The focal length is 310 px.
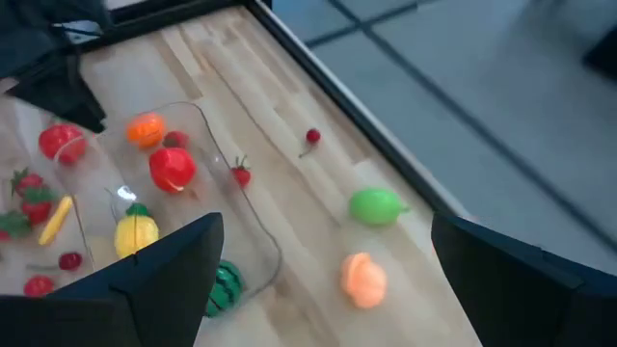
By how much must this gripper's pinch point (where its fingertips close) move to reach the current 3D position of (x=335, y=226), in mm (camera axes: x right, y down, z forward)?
(30, 57, 327)

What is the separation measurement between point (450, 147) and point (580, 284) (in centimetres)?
170.8

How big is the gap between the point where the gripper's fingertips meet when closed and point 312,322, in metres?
0.31

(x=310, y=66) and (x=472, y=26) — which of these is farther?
(x=472, y=26)

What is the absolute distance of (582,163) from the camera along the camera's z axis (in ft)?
5.37

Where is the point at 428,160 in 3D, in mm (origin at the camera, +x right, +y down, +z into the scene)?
(605, -61, 1560)

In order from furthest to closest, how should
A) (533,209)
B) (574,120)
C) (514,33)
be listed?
(514,33) > (574,120) > (533,209)

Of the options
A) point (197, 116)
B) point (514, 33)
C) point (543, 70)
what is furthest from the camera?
point (514, 33)

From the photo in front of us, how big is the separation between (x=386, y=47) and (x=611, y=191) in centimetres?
141.5

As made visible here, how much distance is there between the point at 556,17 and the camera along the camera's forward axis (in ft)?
7.46

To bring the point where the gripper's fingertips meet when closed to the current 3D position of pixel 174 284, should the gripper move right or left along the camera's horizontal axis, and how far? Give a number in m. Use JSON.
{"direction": "left", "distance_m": 0.041}

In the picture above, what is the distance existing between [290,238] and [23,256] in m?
0.33

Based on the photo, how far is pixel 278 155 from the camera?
48.8cm

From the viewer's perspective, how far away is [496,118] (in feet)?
5.74

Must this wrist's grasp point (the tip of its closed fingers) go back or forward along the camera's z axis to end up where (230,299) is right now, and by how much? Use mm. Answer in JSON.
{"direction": "forward", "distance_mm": 223}

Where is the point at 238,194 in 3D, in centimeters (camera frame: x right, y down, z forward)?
(-9.7, 3.1, 45.0)

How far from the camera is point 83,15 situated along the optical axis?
30.3 cm

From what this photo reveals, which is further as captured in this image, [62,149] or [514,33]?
[514,33]

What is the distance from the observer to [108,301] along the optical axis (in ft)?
0.17

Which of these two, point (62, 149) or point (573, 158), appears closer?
point (62, 149)

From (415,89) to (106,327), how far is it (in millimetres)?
1936

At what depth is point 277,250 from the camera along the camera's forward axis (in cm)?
41.4

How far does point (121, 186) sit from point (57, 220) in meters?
0.08

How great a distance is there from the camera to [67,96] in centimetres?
28.9

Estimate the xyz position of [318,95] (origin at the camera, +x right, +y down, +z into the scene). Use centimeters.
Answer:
(2.1, -13.6, 55.7)

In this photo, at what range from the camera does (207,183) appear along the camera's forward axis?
0.46 m

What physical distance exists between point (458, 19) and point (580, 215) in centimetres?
147.4
